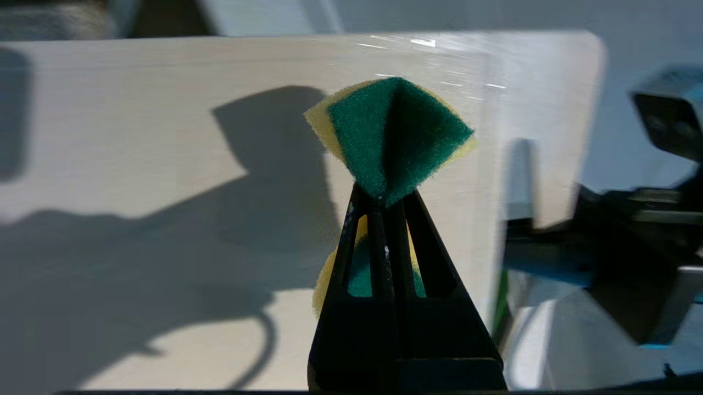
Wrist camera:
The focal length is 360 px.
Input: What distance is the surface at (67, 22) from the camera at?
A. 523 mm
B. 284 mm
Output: A.
